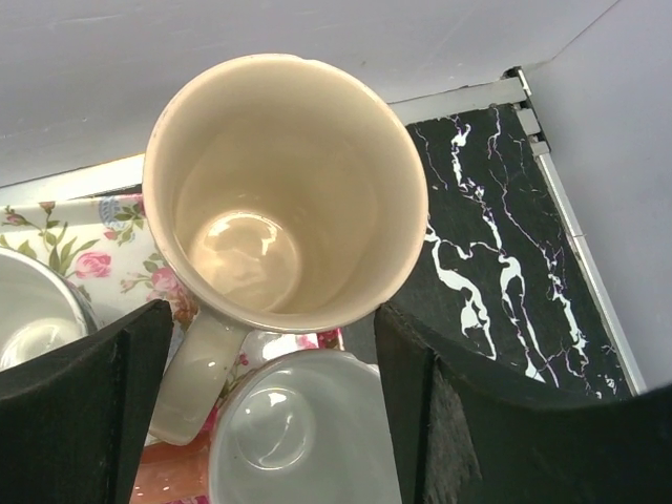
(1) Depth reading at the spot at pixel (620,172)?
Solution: Approximately 35.8cm.
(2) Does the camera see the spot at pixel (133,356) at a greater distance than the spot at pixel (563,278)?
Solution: No.
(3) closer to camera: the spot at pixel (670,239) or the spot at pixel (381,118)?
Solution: The spot at pixel (381,118).
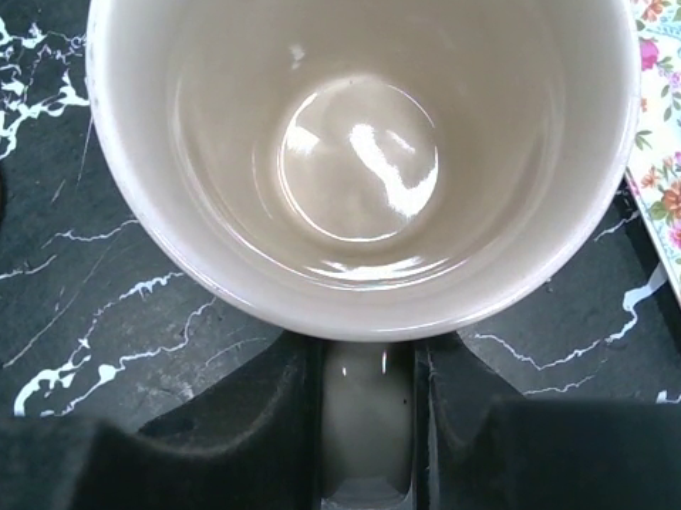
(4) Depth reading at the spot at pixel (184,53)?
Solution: Approximately 11.7cm.
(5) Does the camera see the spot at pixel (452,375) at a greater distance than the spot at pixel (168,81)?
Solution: No.
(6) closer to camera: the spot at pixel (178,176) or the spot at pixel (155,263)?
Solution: The spot at pixel (178,176).
